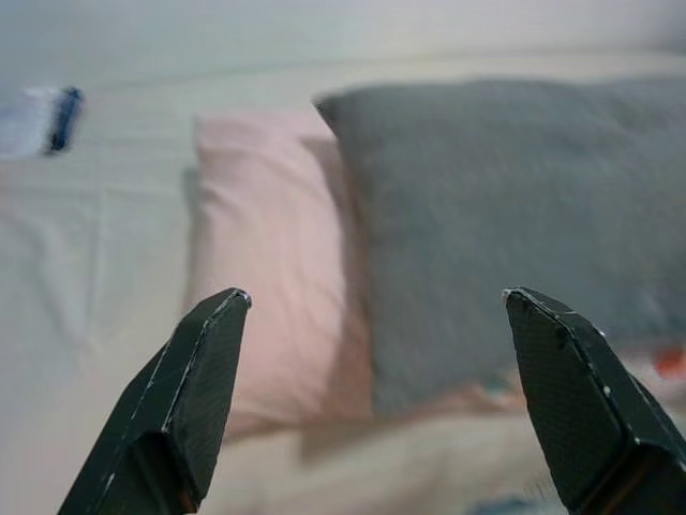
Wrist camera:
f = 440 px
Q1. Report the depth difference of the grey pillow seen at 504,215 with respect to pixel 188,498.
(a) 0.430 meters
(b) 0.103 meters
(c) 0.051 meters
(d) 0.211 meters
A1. d

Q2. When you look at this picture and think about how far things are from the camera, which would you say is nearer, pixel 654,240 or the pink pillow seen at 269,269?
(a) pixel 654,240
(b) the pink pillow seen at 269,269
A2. a

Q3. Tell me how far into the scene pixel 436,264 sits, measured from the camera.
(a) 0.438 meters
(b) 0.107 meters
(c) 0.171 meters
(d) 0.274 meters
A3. d

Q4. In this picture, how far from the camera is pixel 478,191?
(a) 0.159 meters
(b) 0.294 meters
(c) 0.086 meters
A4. b

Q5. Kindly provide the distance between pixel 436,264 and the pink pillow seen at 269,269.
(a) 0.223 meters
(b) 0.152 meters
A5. b

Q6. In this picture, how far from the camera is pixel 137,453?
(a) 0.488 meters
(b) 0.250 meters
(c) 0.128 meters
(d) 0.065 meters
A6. d

